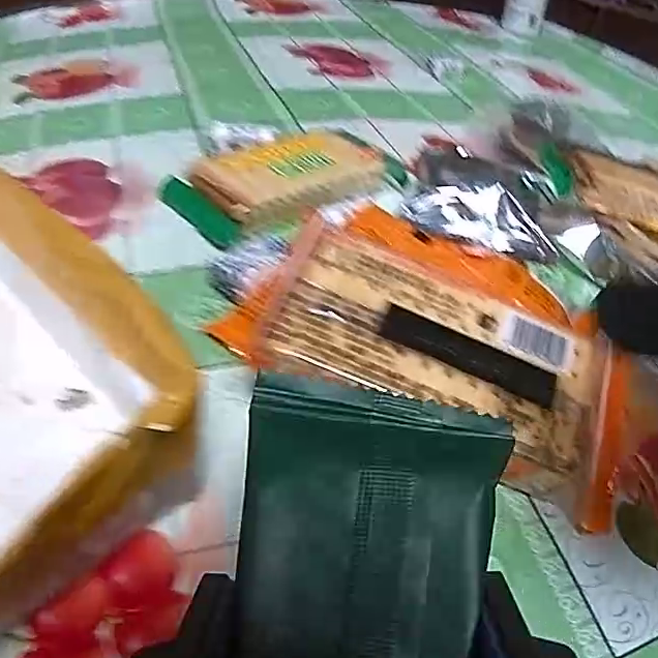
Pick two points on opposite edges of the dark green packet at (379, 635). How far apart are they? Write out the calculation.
Physical size ≈ 4.1 cm
Edge pixels: (235, 614), (472, 649)
Size in the image = √((472 - 235)² + (649 - 614)²) = 240 px
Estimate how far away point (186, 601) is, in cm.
15.8
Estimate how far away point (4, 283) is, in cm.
22.3
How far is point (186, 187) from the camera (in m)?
0.27
